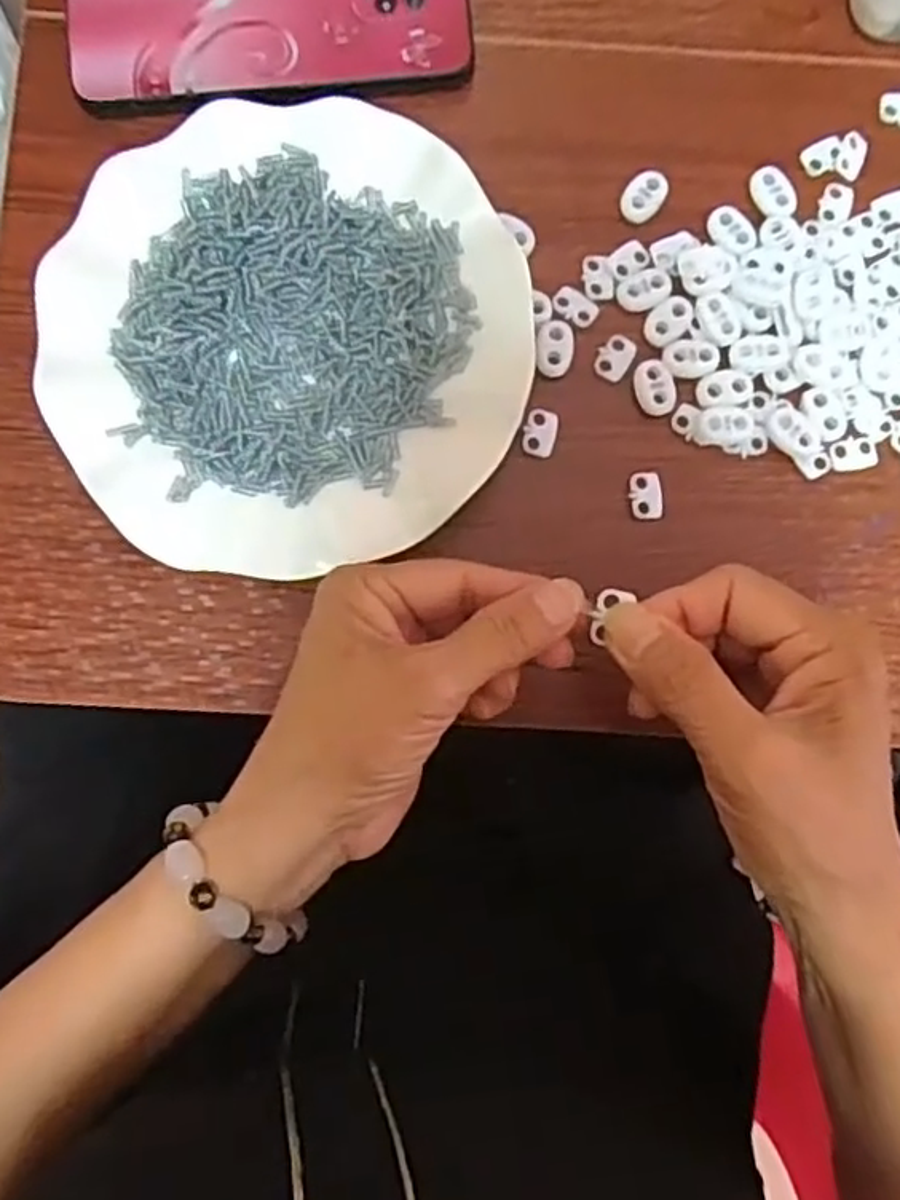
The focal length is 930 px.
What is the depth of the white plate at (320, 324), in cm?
36.2
